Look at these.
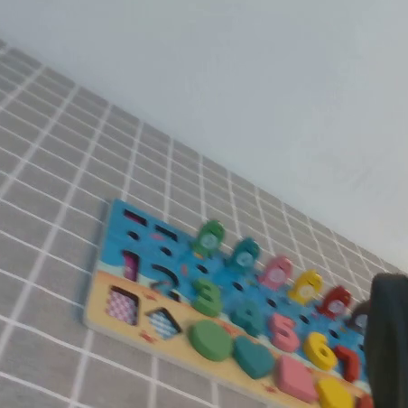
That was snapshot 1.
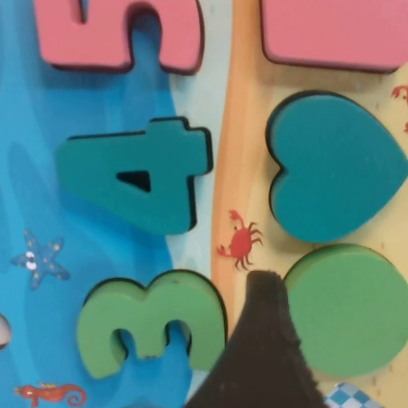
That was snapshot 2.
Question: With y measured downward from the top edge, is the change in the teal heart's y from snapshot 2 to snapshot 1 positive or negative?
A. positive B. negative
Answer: A

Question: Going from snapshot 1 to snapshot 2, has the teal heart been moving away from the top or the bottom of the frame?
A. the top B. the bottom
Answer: B

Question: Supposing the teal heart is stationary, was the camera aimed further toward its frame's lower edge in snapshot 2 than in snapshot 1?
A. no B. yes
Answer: B

